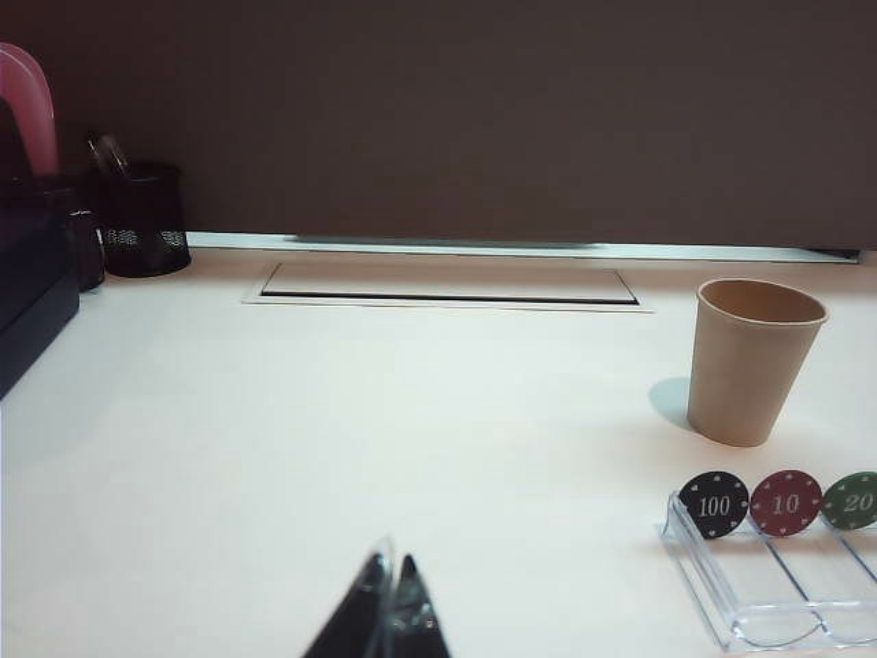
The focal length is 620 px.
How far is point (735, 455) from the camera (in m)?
0.40
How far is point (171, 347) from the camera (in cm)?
49.7
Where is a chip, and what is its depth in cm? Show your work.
Position in the image: (714, 496)
Endpoints: (691, 517), (744, 485)
Span in pixels = √((744 − 691)² + (517 − 485)²) = 62 px
Actual span ≈ 3.1 cm
Distance = focal length × actual span / span in pixels = 620 × 3.1 / 62 = 31.0 cm
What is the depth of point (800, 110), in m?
0.64
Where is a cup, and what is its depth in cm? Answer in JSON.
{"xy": [757, 332], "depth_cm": 36.2}
